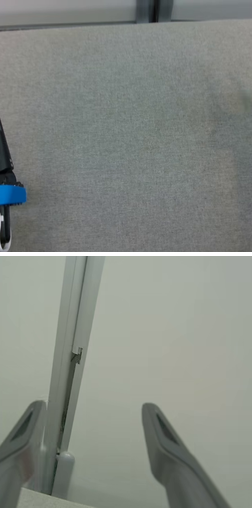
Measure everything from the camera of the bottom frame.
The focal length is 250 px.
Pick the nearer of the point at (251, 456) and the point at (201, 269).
the point at (201, 269)

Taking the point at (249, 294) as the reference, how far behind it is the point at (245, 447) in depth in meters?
roughly 0.100 m

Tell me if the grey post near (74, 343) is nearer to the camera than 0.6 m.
yes

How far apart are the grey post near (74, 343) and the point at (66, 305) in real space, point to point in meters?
roughly 0.070 m

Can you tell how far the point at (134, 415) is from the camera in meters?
roughly 0.514 m

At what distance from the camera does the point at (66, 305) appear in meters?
roughly 0.446 m

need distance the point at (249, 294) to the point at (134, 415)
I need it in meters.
roughly 0.296 m

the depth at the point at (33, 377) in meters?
roughly 0.491 m

